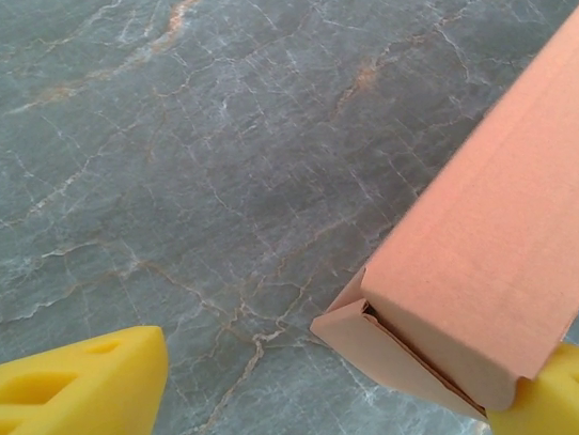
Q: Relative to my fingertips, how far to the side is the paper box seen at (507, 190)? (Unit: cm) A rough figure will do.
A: right: 4
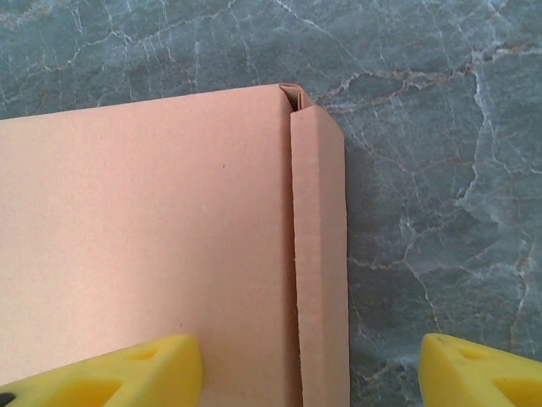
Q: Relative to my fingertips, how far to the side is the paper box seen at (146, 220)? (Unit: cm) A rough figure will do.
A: left: 4
